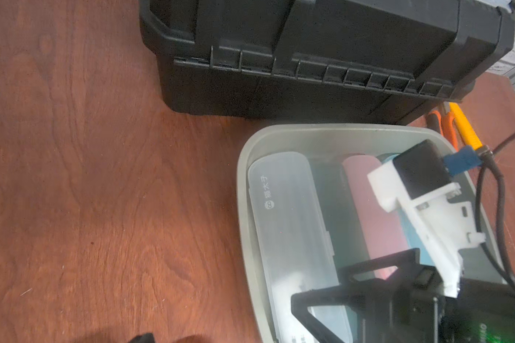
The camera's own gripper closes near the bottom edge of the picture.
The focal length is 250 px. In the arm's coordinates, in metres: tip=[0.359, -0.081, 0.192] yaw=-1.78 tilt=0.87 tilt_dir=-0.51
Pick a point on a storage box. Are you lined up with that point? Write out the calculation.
Storage box: at (243, 203)
Where the gripper would land, going straight down: (214, 314)
Error right in the picture ≈ 0.012 m
Error up in the picture ≈ 0.093 m
Picture right, in the arm's axes = (cos(yaw), sin(yaw)) = (cos(-1.78), sin(-1.78)) = (-0.208, -0.978)
Picture up, in the arm's axes = (-sin(yaw), cos(yaw)) = (0.978, -0.208)
Move = error right · picture right + error up · picture up = 0.012 · (-0.208, -0.978) + 0.093 · (0.978, -0.208) = (0.088, -0.031) m
New position = tip + move = (0.359, -0.081) + (0.088, -0.031) = (0.447, -0.112) m
Distance to move = √(0.088² + (-0.031)²) = 0.093 m
Lined up (within 0.02 m)? 0.093 ≥ 0.02, so no
